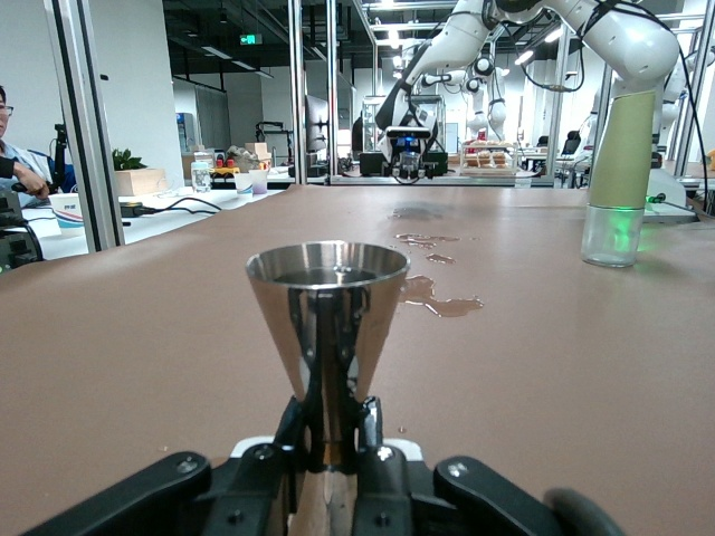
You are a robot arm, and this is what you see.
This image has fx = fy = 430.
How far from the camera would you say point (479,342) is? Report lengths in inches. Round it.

15in

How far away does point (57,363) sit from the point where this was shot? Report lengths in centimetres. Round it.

35cm

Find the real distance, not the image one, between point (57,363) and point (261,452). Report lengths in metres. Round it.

0.32m

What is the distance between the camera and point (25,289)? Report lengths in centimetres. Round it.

53cm

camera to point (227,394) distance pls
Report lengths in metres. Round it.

0.31m

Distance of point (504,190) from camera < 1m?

No

